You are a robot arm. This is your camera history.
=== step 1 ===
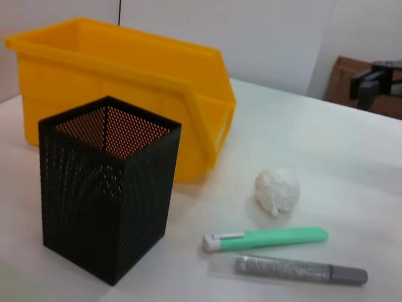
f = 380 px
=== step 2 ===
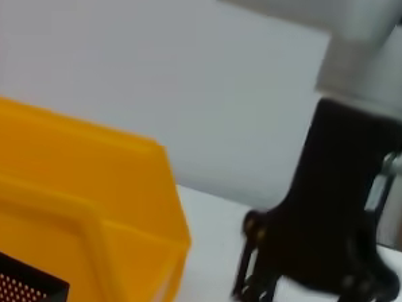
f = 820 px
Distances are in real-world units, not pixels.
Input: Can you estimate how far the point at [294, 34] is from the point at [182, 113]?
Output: 14.4 cm
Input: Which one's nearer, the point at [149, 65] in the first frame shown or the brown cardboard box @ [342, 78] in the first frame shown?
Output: the point at [149, 65] in the first frame shown
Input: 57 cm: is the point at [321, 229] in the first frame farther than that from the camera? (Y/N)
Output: N
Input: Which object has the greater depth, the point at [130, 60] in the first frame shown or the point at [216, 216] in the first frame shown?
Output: the point at [130, 60] in the first frame shown
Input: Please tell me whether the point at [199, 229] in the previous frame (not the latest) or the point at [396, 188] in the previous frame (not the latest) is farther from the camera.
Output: the point at [396, 188] in the previous frame (not the latest)
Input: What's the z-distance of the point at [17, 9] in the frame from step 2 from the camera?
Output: 86.8 cm
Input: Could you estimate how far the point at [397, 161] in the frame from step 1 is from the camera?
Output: 55.4 cm
